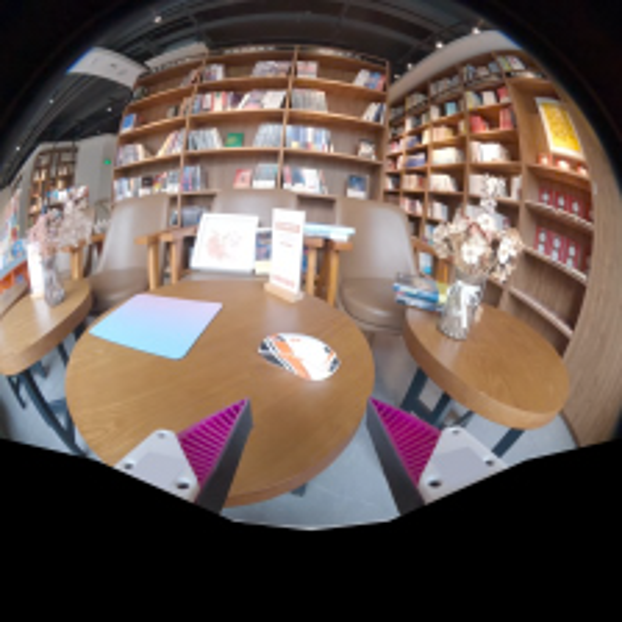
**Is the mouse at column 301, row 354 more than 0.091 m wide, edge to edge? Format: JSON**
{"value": false}

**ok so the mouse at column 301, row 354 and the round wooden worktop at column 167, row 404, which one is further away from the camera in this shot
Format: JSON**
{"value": "mouse"}

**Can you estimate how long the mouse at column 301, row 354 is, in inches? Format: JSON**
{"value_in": 4.5}

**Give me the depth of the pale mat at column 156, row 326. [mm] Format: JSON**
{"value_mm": 401}

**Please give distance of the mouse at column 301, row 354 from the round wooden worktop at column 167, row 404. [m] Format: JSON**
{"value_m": 0.204}

